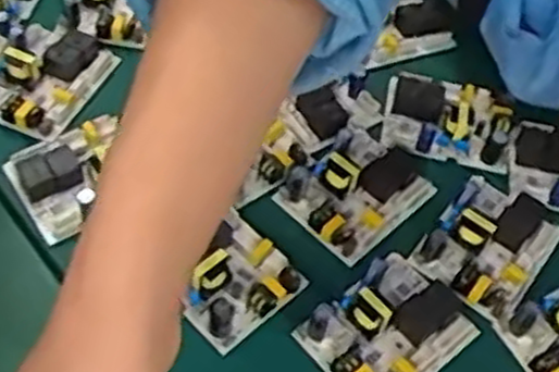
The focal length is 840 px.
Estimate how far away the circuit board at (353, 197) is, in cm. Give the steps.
Edge pixels: (309, 232), (403, 150)
True size ≈ 7.3 cm
Apparent size = √((403 − 309)² + (232 − 150)²) = 125 px
Distance from the camera = focal length × true size / apparent size = 840 × 7.3 / 125 = 49.1 cm
